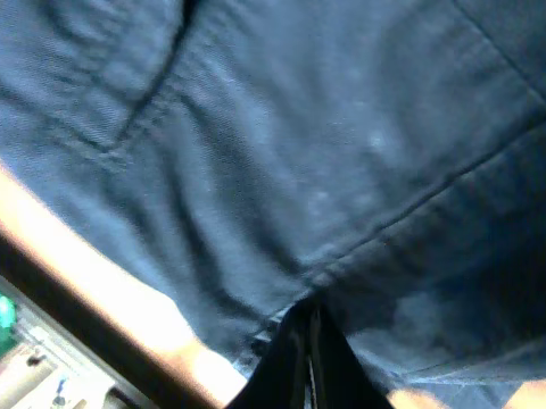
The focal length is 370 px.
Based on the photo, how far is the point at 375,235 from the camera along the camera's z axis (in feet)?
0.345

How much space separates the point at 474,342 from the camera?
4.02 inches

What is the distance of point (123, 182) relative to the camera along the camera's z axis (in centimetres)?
14.8

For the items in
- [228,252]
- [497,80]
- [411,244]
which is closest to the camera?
[497,80]

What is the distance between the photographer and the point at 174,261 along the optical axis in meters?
0.147

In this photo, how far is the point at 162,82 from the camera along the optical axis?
0.399 ft

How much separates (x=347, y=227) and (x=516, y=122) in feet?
0.168

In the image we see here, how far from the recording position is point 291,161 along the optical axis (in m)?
0.111

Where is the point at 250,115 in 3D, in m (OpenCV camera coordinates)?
(-0.006, -0.027, 0.111)

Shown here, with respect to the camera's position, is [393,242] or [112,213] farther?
[112,213]

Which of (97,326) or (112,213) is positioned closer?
(112,213)

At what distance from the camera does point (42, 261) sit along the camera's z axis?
0.776 ft

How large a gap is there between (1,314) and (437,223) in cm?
27.3

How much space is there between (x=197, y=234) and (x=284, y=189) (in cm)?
4.1

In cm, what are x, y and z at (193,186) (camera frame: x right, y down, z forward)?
(-2.7, -0.6, 13.1)

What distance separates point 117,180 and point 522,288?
143 mm

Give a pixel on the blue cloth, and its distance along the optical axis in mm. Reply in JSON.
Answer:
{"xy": [342, 136], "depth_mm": 100}

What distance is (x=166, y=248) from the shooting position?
0.147m
